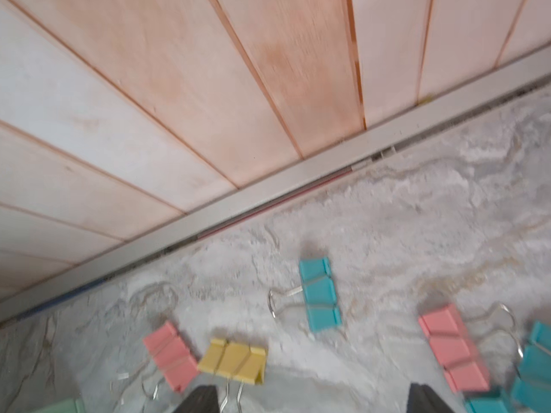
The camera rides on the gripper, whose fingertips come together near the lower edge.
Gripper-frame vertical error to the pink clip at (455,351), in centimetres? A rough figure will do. down by 6
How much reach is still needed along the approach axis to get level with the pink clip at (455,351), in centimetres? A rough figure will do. 8
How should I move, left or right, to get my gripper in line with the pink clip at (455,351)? right
